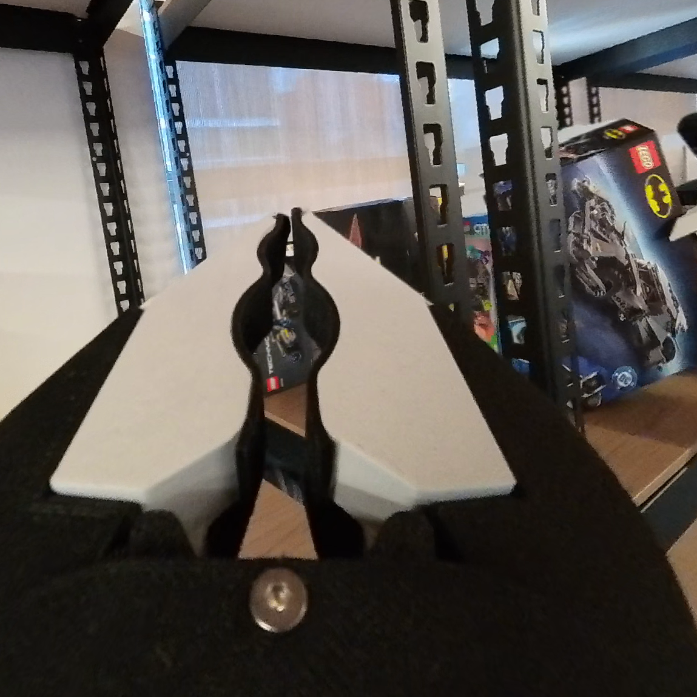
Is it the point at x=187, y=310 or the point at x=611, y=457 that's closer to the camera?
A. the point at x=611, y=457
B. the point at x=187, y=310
B
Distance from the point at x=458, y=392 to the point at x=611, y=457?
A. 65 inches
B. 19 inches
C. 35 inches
B
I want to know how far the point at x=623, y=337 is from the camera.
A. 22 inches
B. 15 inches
A
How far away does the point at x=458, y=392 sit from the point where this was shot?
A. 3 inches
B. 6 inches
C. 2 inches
A
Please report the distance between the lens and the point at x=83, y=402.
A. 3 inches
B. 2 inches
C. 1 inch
A
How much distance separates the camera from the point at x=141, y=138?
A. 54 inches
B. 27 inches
B
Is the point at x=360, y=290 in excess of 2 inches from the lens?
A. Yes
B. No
A
